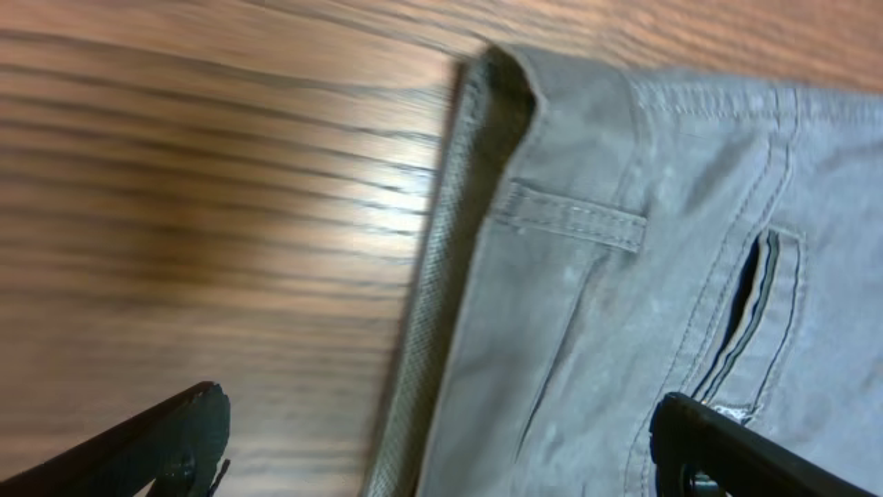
[INFO] distance from fingertips to the grey cloth at (676, 268): 5 inches
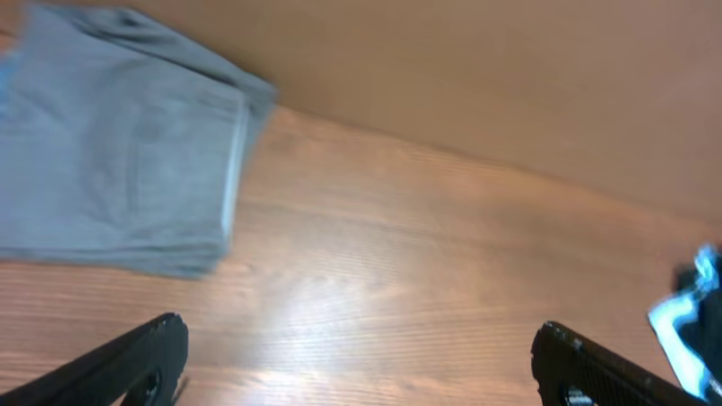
[INFO] distance from fingertips to the grey cloth at (133, 113): 17 inches
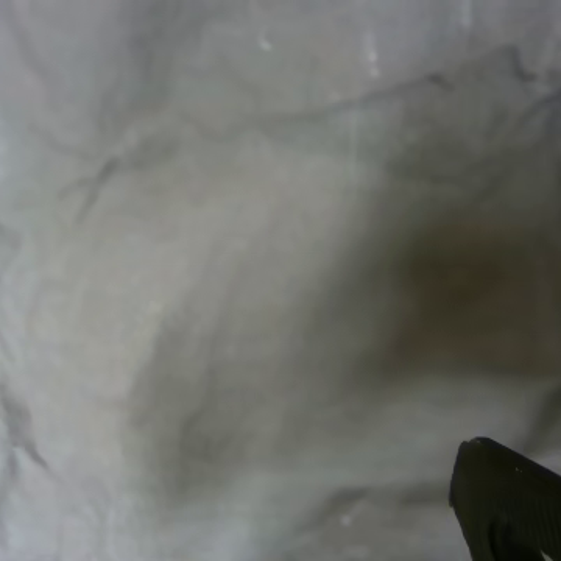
[INFO] distance from fingertips to the grey cloth at (226, 248): 3 inches
